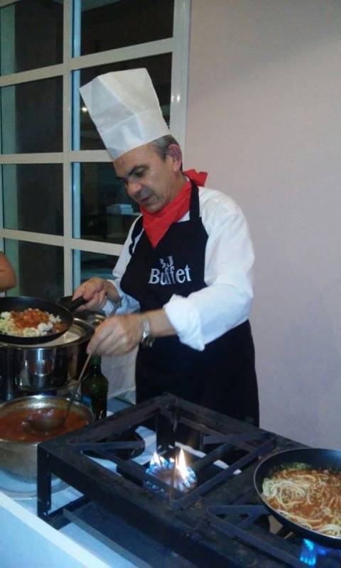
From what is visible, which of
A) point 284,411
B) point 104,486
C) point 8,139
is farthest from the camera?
point 8,139

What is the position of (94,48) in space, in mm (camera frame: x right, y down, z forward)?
(-398, -1226, 2406)

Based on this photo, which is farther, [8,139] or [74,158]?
[8,139]

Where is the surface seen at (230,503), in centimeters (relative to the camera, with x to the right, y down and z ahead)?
(8, 31, 65)

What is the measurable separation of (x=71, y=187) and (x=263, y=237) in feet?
4.25

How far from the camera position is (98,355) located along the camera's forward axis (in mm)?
1070

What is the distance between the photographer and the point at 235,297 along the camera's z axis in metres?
1.07

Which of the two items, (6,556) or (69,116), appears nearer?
(6,556)

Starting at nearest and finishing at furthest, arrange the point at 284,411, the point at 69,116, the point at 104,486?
the point at 104,486 < the point at 284,411 < the point at 69,116

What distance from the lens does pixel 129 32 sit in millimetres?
2236

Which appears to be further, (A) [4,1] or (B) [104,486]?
(A) [4,1]

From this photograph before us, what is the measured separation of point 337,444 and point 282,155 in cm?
108

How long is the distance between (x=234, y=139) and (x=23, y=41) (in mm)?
1945

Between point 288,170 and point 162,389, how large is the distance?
0.91m

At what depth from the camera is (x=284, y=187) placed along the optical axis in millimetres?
1713

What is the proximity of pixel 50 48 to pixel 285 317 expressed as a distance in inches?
85.3

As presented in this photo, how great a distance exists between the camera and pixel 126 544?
2.28ft

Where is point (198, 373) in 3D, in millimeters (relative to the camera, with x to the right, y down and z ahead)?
(84, 268, 1387)

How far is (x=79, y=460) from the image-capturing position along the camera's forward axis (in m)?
0.73

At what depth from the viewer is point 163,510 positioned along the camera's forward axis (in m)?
0.62

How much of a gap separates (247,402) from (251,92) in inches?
44.9

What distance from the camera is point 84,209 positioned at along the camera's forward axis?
2.66 m

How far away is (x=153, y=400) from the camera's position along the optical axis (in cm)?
96
